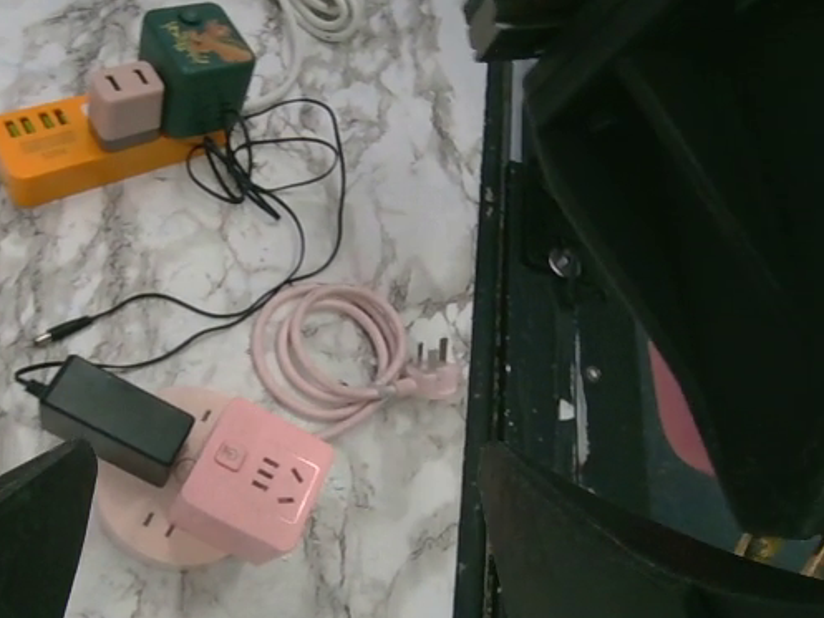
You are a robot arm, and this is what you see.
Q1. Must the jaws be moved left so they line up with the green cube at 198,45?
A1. Yes

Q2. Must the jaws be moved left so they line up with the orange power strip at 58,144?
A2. Yes

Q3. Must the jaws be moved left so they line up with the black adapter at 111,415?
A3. Yes

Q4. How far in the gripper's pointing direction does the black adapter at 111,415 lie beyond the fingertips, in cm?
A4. ~10.6 centimetres

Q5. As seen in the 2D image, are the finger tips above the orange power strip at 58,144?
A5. No

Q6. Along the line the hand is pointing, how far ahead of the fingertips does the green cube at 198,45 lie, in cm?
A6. ~32.4 centimetres

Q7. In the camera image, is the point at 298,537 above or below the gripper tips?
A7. Below

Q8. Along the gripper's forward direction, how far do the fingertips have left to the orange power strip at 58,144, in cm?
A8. ~29.2 centimetres

